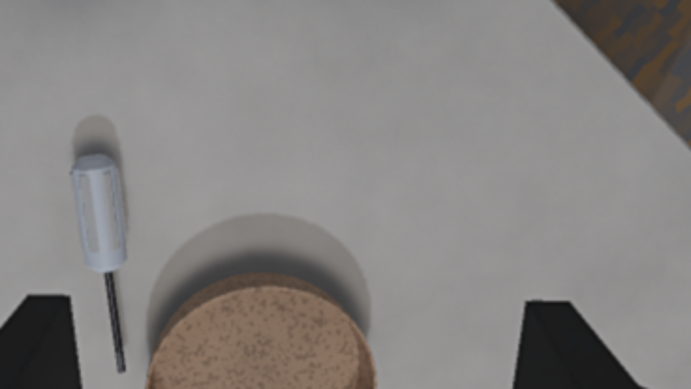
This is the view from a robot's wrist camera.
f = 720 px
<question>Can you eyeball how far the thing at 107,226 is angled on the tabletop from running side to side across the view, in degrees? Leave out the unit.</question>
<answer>88</answer>
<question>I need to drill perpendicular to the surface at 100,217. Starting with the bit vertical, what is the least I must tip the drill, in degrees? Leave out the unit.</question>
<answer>8</answer>
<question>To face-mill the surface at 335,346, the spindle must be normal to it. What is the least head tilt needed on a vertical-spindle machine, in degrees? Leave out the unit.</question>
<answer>0</answer>
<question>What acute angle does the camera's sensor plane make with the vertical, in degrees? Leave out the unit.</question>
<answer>69</answer>
